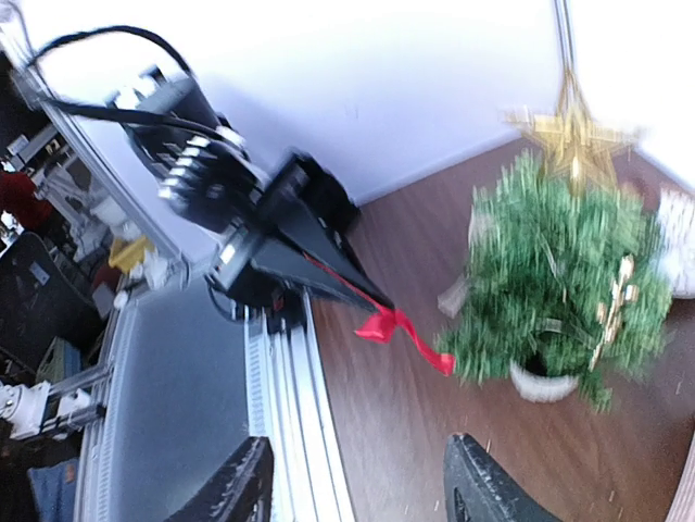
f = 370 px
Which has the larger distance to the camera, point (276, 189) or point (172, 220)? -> That's point (172, 220).
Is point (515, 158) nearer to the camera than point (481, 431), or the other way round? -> Should be point (481, 431).
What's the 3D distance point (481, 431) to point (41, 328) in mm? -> That's roughly 1558 mm.
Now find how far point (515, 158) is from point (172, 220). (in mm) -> Straight line: 732 mm.
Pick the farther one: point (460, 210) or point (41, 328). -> That would be point (41, 328).
